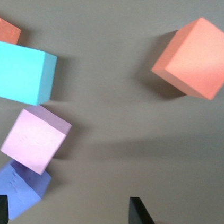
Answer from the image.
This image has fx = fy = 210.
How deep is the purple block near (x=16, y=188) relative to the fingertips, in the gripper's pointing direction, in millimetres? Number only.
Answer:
106
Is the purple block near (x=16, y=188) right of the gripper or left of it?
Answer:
left
